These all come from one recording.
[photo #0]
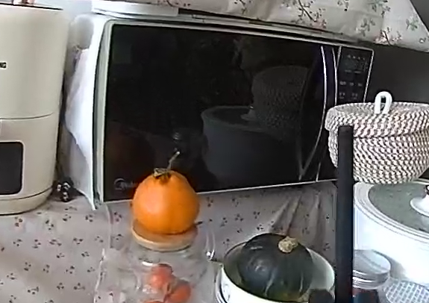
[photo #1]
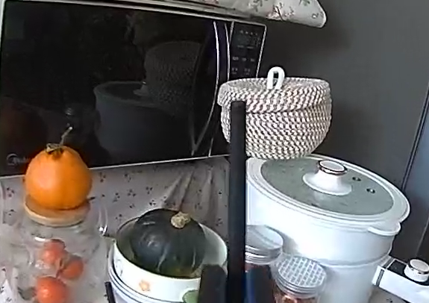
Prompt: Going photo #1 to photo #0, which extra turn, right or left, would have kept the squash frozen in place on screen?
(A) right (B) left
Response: A

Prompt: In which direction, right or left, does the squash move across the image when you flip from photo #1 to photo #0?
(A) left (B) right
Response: B

